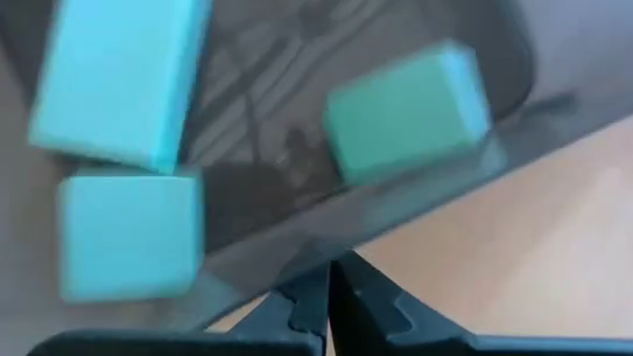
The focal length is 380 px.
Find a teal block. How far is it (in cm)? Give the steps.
Location: (132, 215)
Edge pixels: (131, 175), (131, 299)
Span in pixels = 299 - 175 = 124 px
True span: about 3.4 cm
Distance from the camera = focal length * true span / span in pixels = 380 * 3.4 / 124 = 10.4 cm
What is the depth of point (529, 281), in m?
0.150
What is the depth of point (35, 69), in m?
0.130
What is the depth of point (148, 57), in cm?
10.9
